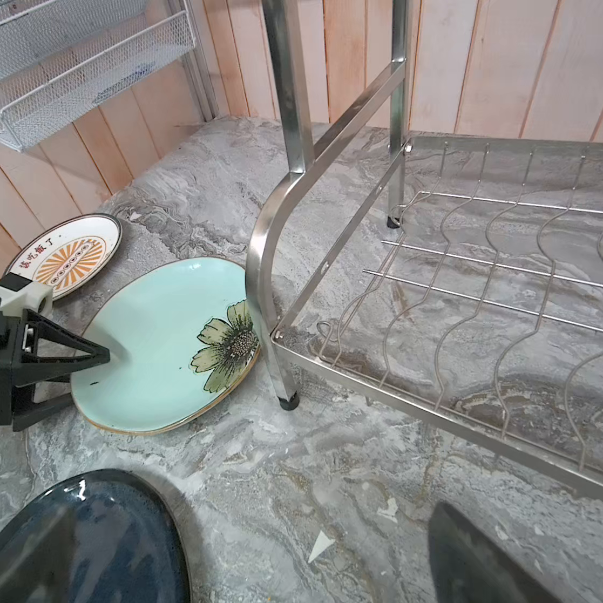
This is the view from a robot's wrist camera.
sideways move to the pale green flowered plate at (x=161, y=347) - Left: 8.6 cm.
depth at the pale green flowered plate at (x=161, y=347) - 36.6 cm.
